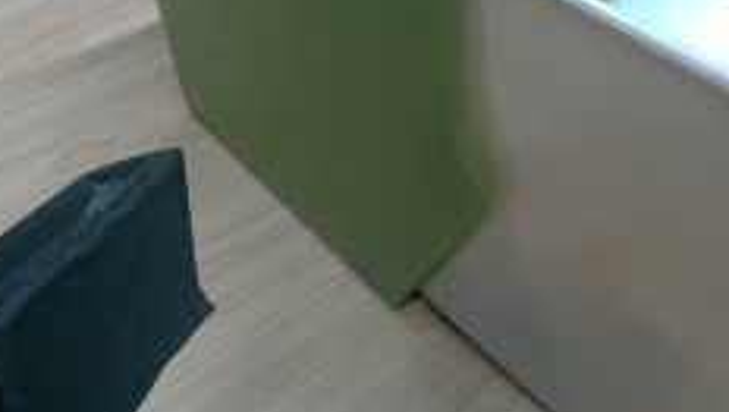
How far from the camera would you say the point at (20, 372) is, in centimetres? The depth is 6.8 centimetres.
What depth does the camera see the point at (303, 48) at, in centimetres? The point at (303, 48) sits about 15.9 centimetres away.
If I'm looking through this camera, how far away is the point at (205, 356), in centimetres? Its depth is about 18.9 centimetres.
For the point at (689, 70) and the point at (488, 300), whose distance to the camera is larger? The more distant is the point at (488, 300).
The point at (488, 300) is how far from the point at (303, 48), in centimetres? Approximately 7.3 centimetres.
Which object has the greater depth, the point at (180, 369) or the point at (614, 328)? I think the point at (180, 369).
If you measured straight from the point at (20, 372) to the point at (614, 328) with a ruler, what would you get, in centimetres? 8.7 centimetres
